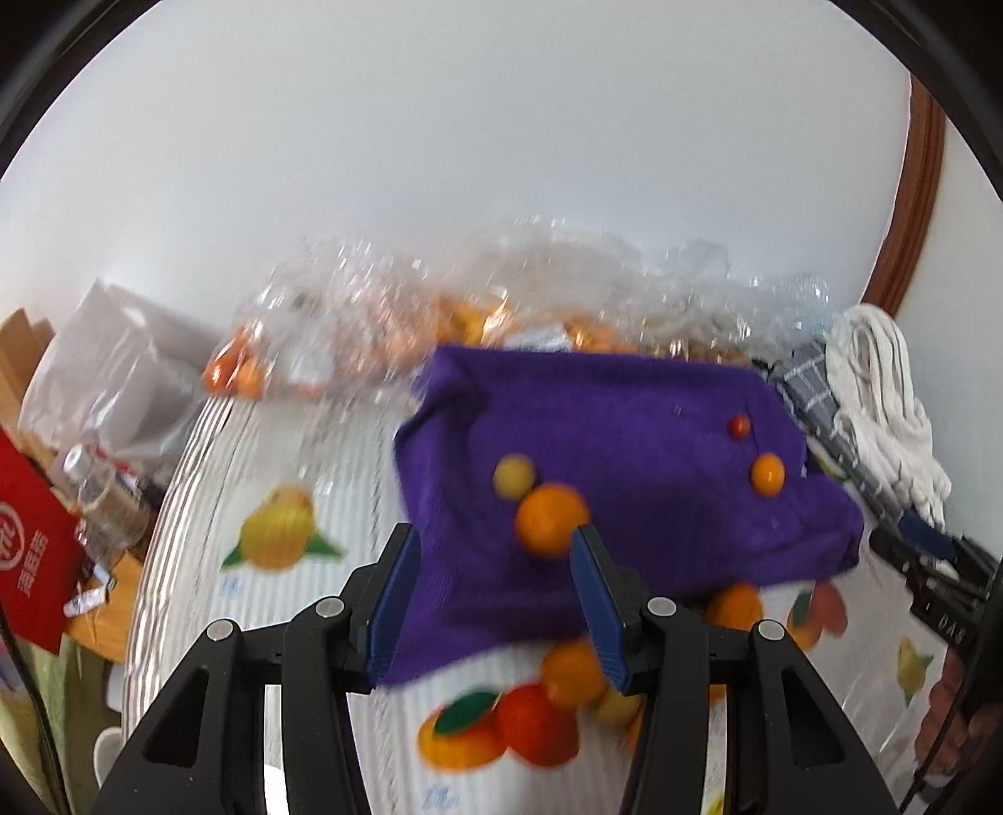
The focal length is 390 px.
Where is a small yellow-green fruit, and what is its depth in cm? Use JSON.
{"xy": [514, 476], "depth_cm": 23.6}
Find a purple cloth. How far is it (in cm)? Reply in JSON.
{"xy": [627, 452], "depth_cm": 28.6}
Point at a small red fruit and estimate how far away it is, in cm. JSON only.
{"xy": [740, 427], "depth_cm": 29.8}
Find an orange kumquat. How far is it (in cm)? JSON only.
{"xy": [768, 474], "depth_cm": 25.1}
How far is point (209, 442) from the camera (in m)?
0.26
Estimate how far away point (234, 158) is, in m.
0.24
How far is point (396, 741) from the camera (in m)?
0.14
